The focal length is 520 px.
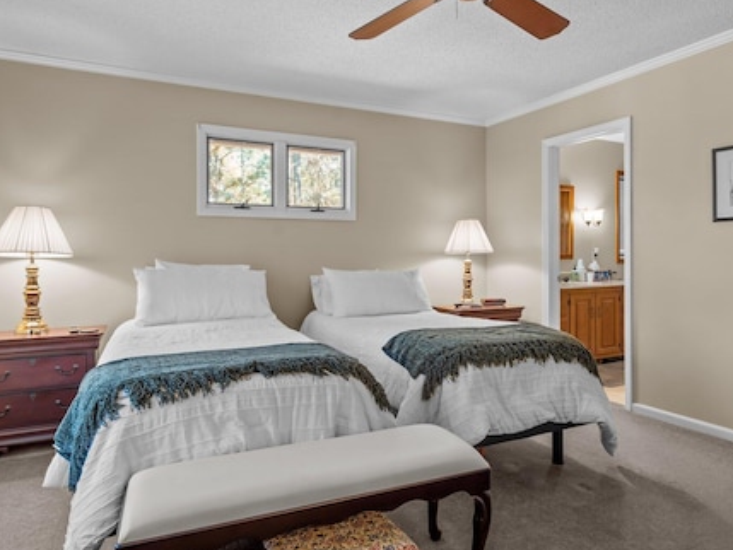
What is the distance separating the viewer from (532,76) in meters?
4.02

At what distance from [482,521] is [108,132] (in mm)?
3675

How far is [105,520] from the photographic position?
1.77 metres

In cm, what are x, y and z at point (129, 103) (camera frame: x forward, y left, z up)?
(399, 178, 129)

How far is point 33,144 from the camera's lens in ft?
12.2

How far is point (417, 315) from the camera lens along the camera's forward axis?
4.02m

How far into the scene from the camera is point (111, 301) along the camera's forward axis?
395 centimetres

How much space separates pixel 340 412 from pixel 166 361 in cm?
78

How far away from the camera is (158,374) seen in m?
2.05

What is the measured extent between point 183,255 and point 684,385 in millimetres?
3811

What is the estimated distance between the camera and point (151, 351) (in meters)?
2.59

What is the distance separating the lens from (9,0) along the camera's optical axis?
9.68ft

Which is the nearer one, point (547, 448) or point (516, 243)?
point (547, 448)

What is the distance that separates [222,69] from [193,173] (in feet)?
2.73

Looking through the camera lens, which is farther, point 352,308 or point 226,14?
point 352,308

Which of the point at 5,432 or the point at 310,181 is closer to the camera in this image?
the point at 5,432

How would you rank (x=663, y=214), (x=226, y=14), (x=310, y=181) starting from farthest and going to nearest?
1. (x=310, y=181)
2. (x=663, y=214)
3. (x=226, y=14)

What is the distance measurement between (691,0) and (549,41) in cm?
83

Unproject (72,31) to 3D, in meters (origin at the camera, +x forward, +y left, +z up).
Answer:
(3.32, 1.83, 1.52)

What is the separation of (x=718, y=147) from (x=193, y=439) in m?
3.52

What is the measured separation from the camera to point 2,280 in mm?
3661

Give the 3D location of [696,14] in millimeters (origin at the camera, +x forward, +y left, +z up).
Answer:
(2960, -1941, 1532)

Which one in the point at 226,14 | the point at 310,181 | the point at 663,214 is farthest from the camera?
the point at 310,181
